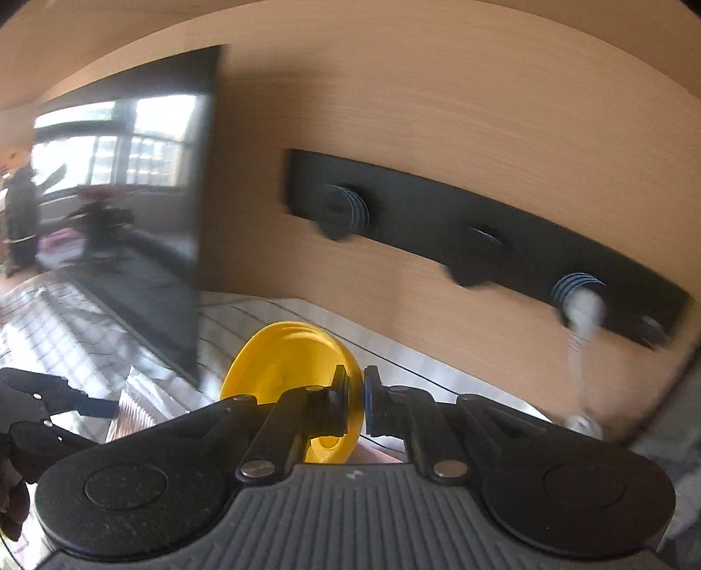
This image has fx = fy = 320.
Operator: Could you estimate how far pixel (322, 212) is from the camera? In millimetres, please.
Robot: 349 mm
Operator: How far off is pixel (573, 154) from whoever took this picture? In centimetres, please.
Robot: 24.6 cm
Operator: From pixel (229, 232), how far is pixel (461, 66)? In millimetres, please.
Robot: 374 mm
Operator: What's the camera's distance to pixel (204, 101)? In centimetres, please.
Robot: 26.7 cm
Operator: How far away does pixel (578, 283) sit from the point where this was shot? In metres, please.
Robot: 0.258 m
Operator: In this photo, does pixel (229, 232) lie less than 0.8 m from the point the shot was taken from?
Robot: Yes
